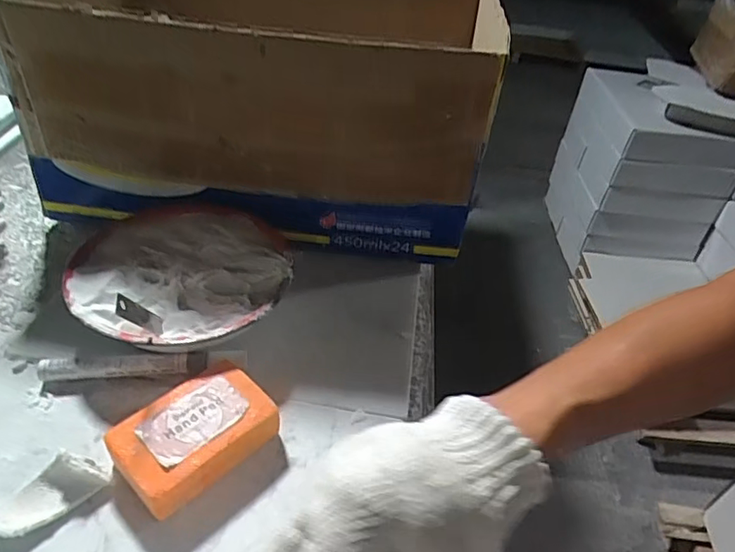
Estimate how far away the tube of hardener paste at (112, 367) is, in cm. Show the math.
Edges: (36, 371), (207, 362)
Physical size: about 12.3 cm
Size in the image = sqrt((207 - 36)^2 + (371 - 362)^2) = 171 px
Focal length: about 550 px
Depth = focal length * physical size / size in the image = 550 * 12.3 / 171 = 39.6 cm
